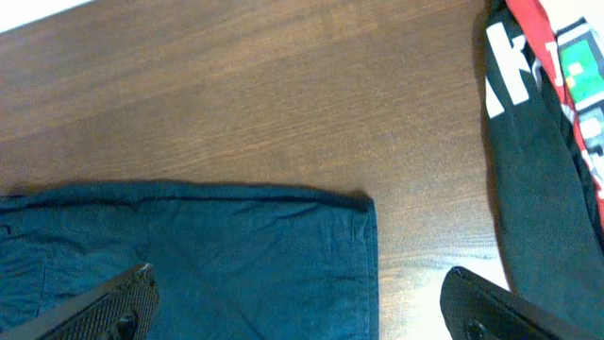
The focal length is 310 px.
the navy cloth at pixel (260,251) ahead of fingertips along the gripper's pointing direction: 21 centimetres
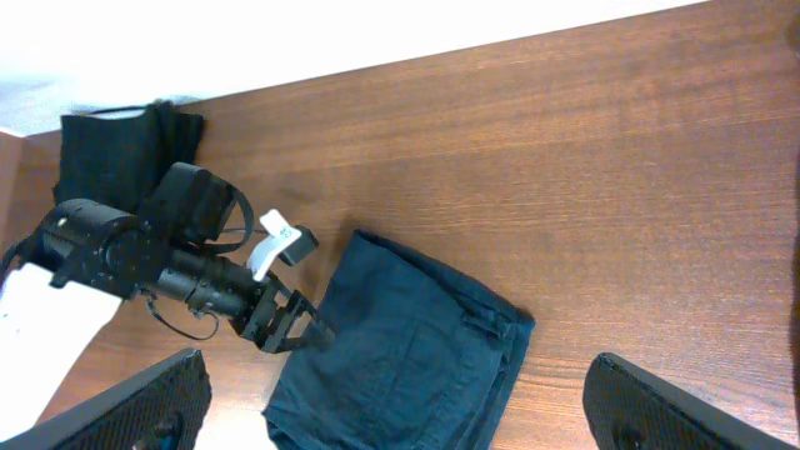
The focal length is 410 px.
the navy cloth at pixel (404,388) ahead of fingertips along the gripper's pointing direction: 28 centimetres
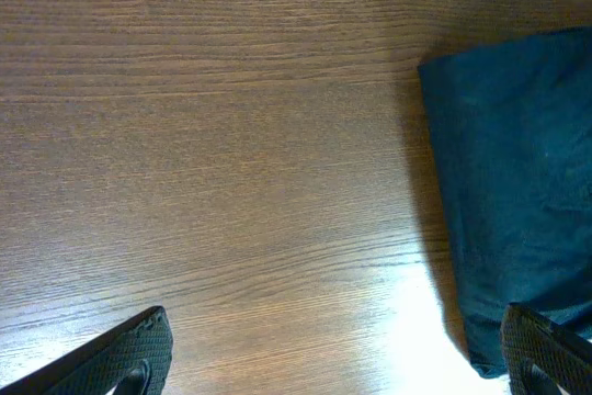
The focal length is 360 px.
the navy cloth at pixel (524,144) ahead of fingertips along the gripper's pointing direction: 21 centimetres
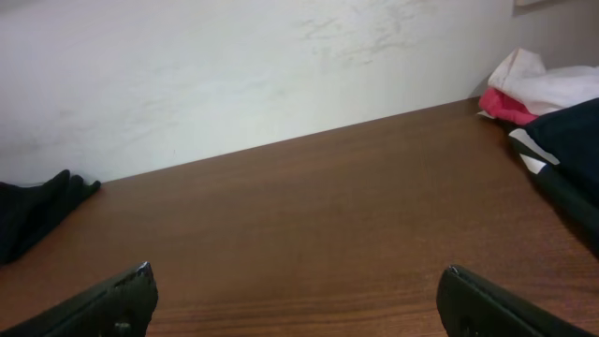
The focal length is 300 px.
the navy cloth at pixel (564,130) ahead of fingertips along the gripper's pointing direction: 26 centimetres
